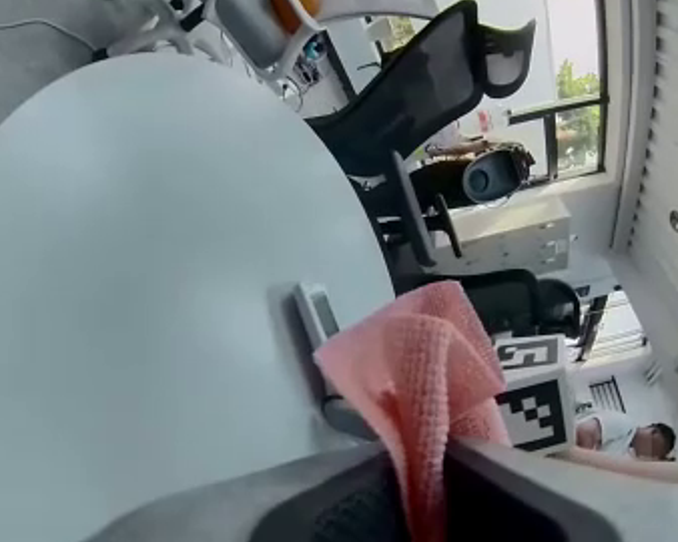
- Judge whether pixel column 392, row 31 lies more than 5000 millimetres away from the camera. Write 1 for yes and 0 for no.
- 0
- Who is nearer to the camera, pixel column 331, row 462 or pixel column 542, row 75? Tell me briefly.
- Pixel column 331, row 462, by the look of it.
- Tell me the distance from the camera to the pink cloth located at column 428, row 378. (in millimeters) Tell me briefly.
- I'd estimate 89 millimetres.
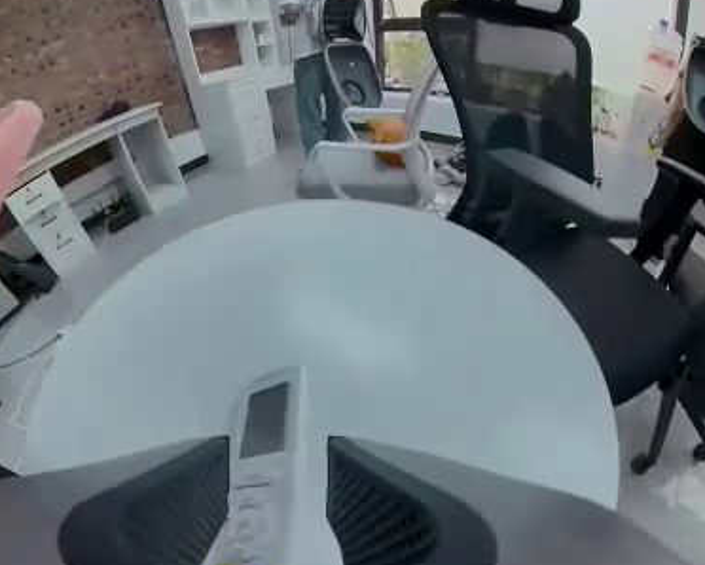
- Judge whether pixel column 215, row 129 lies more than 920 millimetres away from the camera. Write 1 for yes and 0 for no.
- 1
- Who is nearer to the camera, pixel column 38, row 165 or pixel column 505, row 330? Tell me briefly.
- Pixel column 505, row 330, by the look of it.
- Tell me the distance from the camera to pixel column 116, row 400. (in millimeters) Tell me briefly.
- I'd estimate 166 millimetres.
